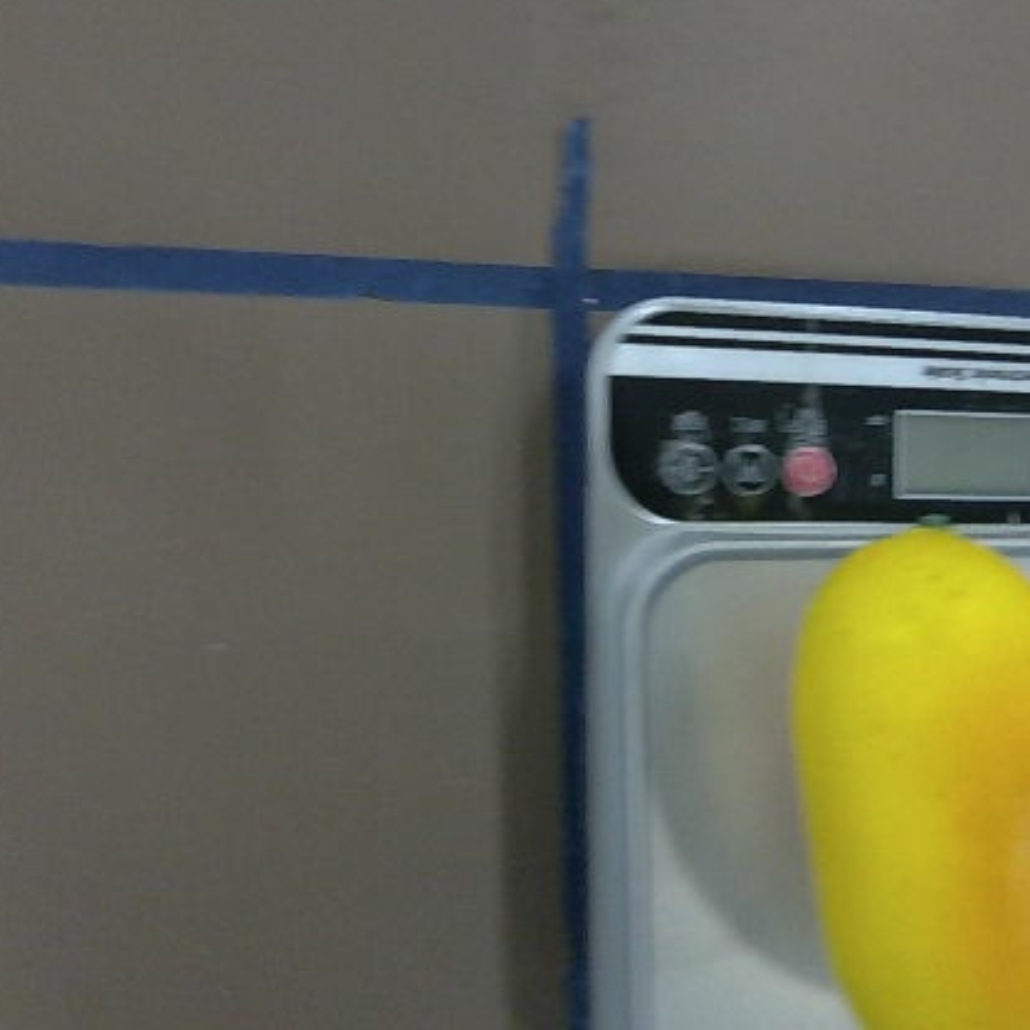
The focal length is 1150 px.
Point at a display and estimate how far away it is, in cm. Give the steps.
Pixel: (991, 455)
Opposite edges: (994, 413), (994, 500)
Apparent span = 500 - 413 = 87 px
Actual span ≈ 2.2 cm
Depth = focal length · actual span / apparent span = 1150 · 2.2 / 87 = 29.1 cm
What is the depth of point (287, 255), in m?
0.26
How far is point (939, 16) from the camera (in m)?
0.30
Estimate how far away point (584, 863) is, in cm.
28.2
